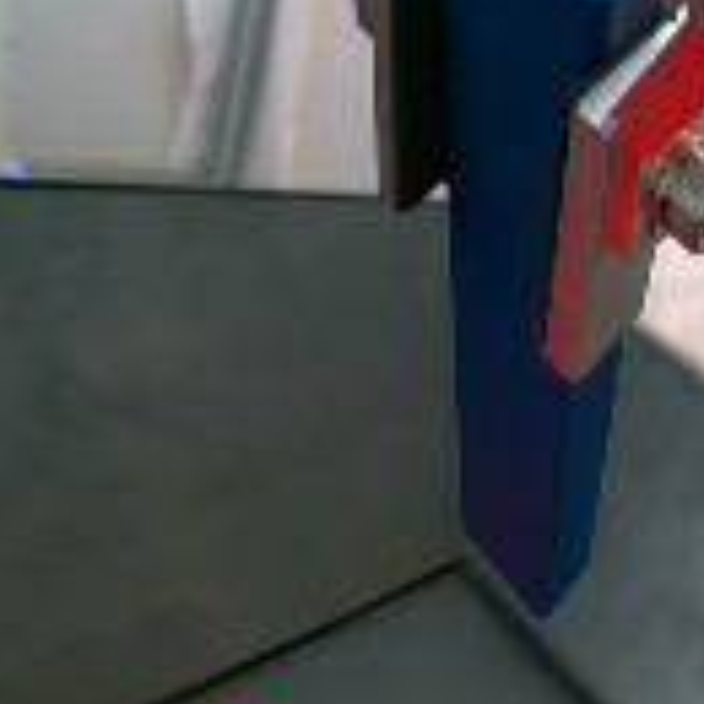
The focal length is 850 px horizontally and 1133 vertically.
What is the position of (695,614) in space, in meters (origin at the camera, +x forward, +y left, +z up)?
(0.551, -0.235, -0.134)

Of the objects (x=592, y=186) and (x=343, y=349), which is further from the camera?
(x=343, y=349)

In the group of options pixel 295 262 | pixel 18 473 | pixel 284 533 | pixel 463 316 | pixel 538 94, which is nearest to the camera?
pixel 538 94

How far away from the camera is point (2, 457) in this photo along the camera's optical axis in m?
0.415

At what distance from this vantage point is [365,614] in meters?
0.559

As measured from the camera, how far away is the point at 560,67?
0.396 feet

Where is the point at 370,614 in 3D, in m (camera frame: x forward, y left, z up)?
(0.561, -0.013, -0.131)

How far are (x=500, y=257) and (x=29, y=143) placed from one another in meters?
0.982

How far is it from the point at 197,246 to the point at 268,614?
16.6 cm

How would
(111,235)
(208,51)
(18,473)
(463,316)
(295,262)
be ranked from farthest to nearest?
(208,51), (295,262), (111,235), (18,473), (463,316)

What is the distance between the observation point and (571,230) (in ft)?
0.396

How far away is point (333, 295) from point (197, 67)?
608 millimetres

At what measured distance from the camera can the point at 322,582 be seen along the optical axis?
532 mm

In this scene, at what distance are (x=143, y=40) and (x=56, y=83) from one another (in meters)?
0.112

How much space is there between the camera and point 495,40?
0.130 meters

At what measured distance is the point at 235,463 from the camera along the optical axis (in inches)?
19.78

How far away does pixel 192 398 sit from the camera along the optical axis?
490 mm

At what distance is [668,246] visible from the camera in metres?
0.736

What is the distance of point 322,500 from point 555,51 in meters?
0.437

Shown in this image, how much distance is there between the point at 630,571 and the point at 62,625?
1.217 feet

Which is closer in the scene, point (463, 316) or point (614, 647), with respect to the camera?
point (463, 316)

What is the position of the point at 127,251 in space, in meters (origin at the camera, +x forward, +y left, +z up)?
(0.479, 0.120, 0.040)
